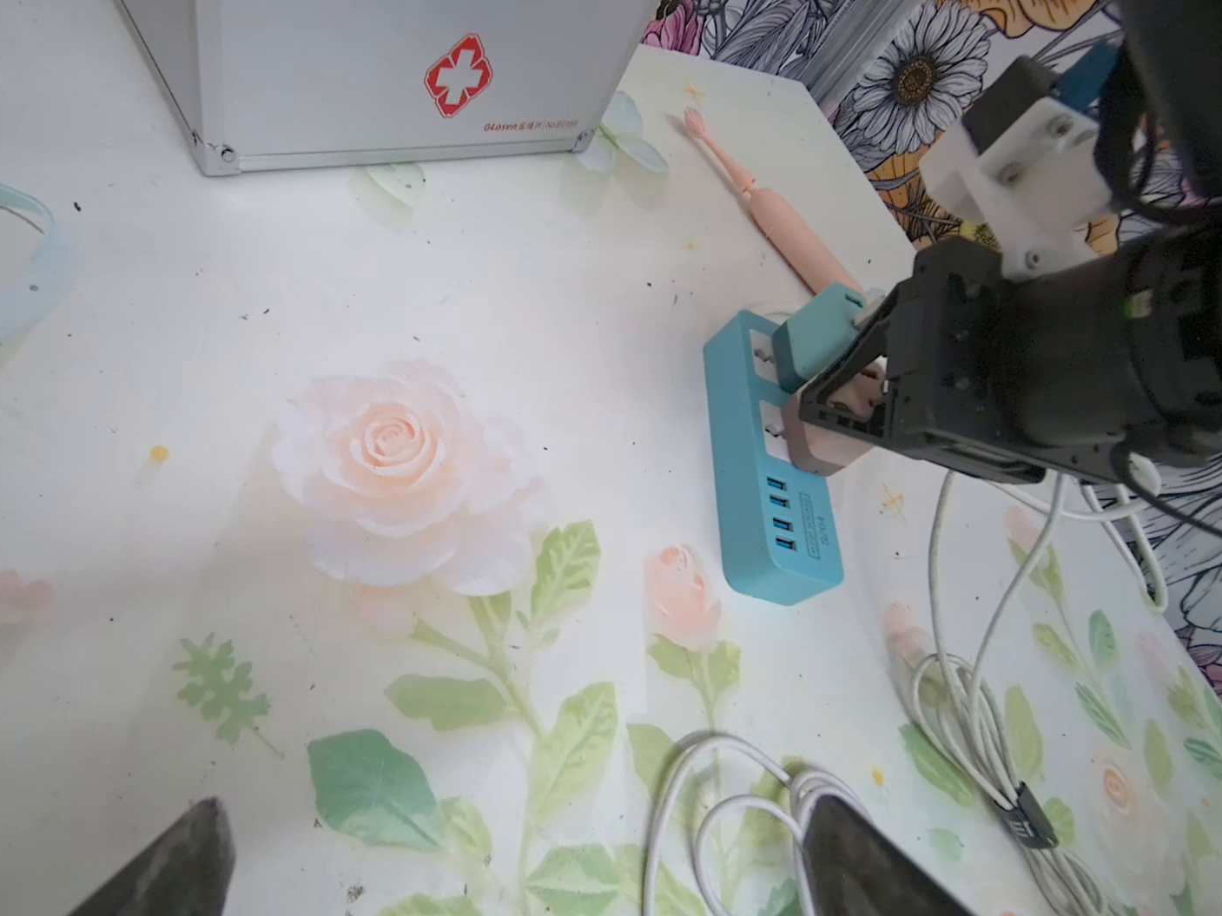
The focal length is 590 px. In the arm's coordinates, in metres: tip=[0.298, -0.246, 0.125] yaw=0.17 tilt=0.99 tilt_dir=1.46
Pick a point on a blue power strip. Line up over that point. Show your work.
Blue power strip: pixel (778, 537)
Where the gripper would land: (385, 824)
Gap right in the image ≈ 0.174 m
Gap up in the image ≈ 0.116 m
Image right, in the arm's axes = (cos(yaw), sin(yaw)) = (cos(0.17), sin(0.17)) = (0.986, 0.169)
Image up, in the arm's axes = (-sin(yaw), cos(yaw)) = (-0.169, 0.986)
Move = gap right × image right + gap up × image up = 0.174 × (0.986, 0.169) + 0.116 × (-0.169, 0.986) = (0.152, 0.144) m
Target = tip + move = (0.298, -0.246) + (0.152, 0.144) = (0.450, -0.102) m
Length of the move = √(0.152² + 0.144²) = 0.209 m
Lined up to begin with (within 0.02 m)? 0.209 ≥ 0.02, so no
